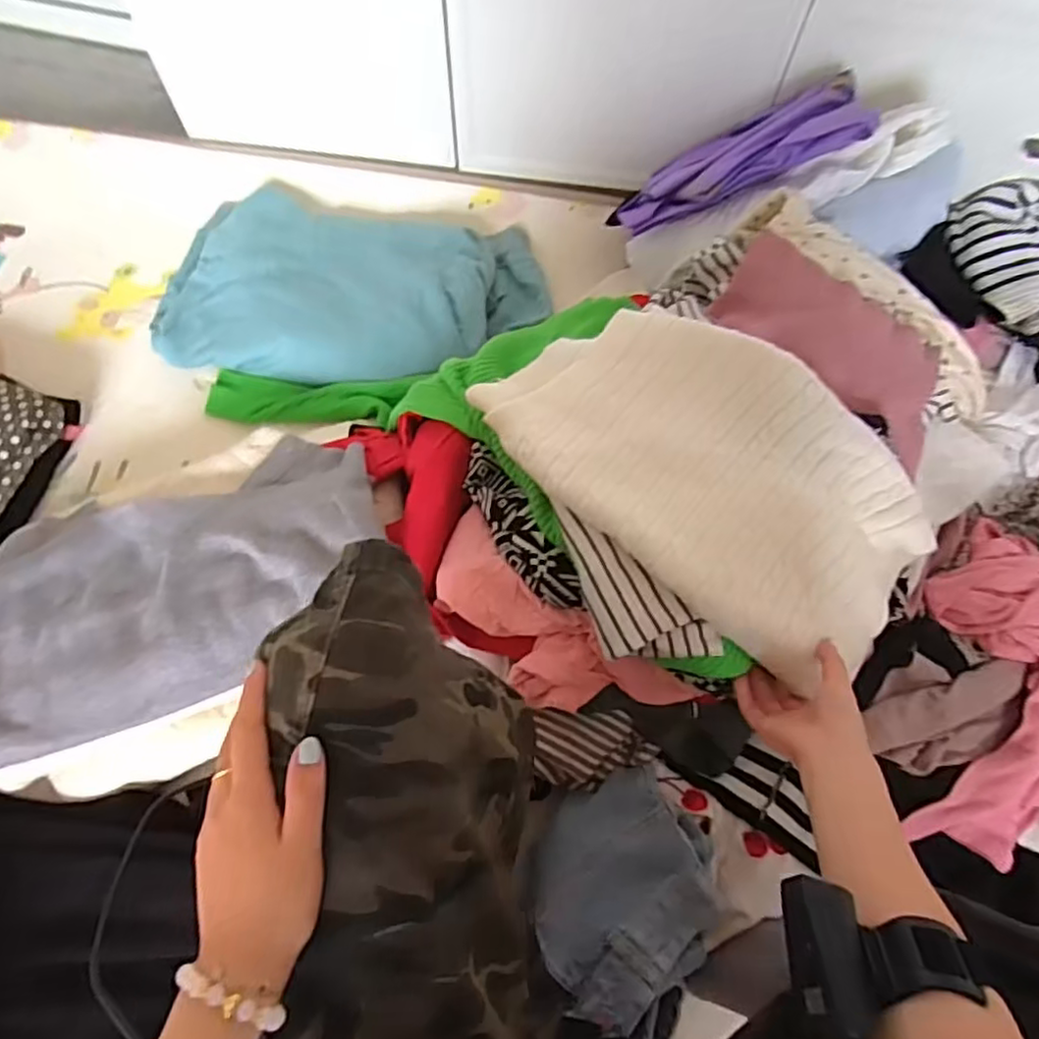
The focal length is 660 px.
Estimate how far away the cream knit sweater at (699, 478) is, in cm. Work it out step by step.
Endpoints: (614, 316), (852, 675)
Physical size ≈ 39.3 cm
Apparent size = √((852 − 614)² + (675 − 316)²) = 431 px
Depth = focal length × physical size / apparent size = 660 × 39.3 / 431 = 60.2 cm
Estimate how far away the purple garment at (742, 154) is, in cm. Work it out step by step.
Endpoints: (607, 225), (858, 102)
Physical size ≈ 33.1 cm
Apparent size = √((858 − 607)² + (225 − 102)²) = 280 px
Depth = focal length × physical size / apparent size = 660 × 33.1 / 280 = 78.0 cm
